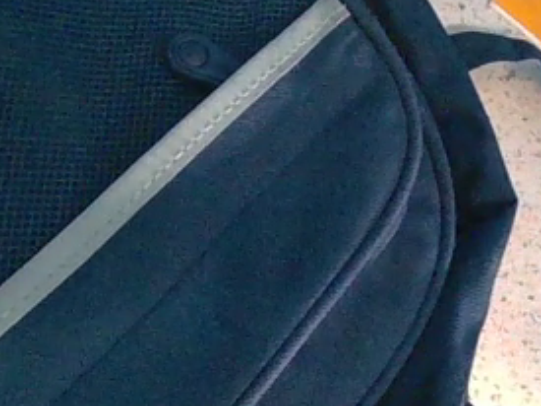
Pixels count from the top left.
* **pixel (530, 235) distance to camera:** 32.2 centimetres.
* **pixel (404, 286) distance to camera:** 22.8 centimetres.
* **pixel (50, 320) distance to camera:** 18.6 centimetres.
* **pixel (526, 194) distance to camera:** 32.8 centimetres.
